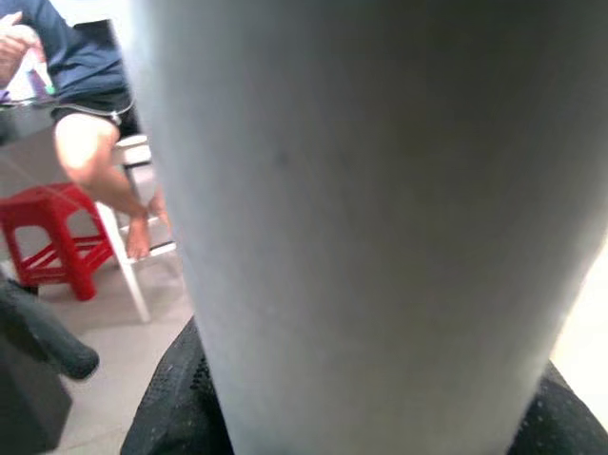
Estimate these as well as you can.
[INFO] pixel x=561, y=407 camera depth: 6.3 centimetres
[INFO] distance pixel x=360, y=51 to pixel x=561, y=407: 6.5 centimetres
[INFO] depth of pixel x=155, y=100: 4.7 centimetres
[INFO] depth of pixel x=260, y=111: 4.0 centimetres
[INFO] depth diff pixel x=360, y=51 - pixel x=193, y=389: -2.8 centimetres
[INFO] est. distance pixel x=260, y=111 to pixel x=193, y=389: 4.9 centimetres
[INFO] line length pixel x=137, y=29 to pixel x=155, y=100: 0.8 centimetres
